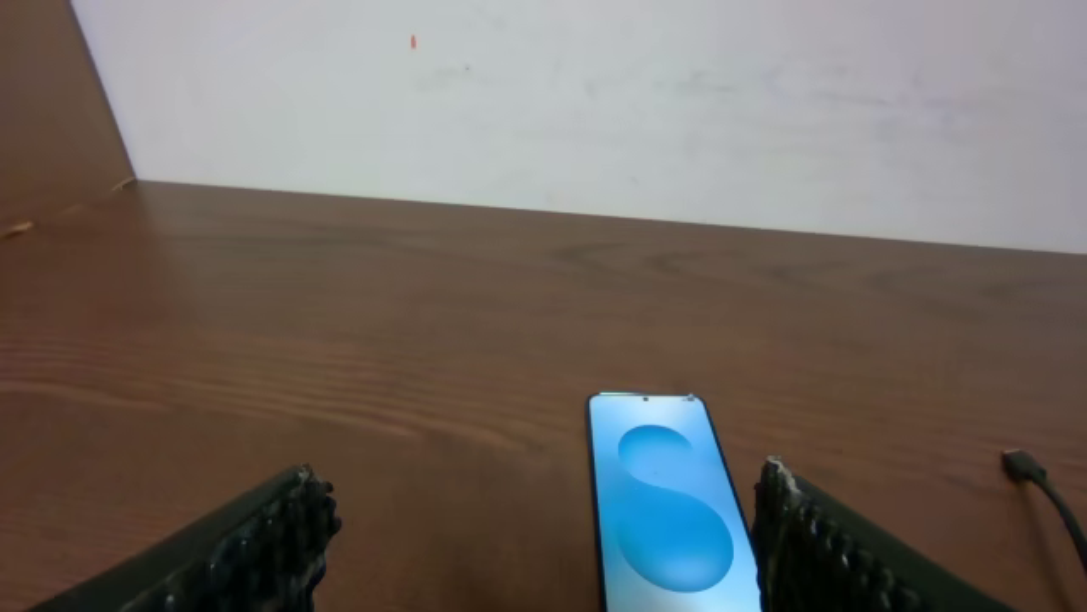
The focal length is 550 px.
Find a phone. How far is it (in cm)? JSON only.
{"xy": [673, 544], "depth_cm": 26.2}
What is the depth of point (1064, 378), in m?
0.39
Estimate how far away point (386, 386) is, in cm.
36.1
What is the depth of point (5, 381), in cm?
35.0
